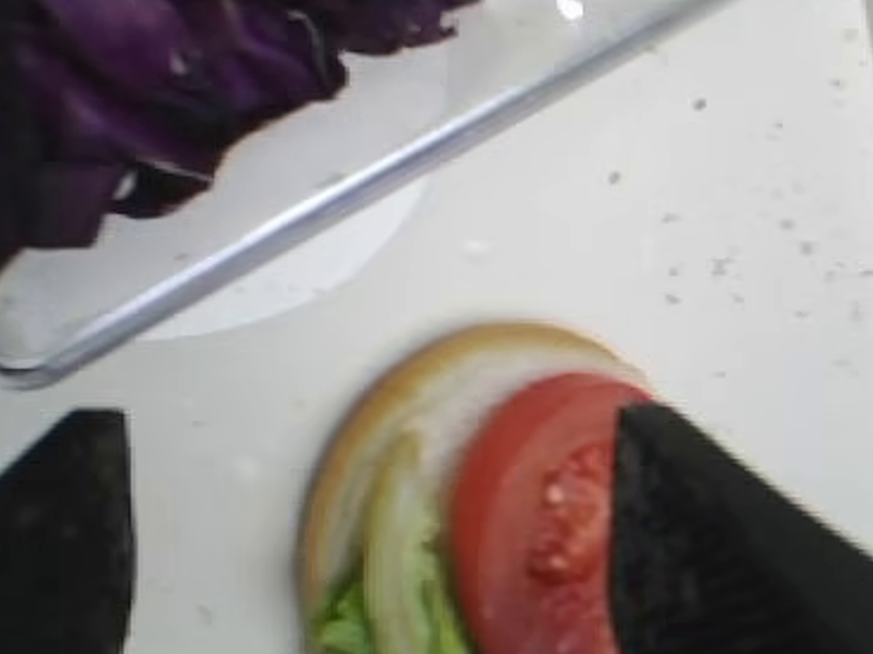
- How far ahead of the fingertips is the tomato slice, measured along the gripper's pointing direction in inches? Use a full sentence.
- The fingertips would draw even with the tomato slice after a forward move of 3.4 inches.
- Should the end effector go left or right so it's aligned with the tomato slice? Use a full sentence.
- Compared with the jaws, the tomato slice is off to the right.
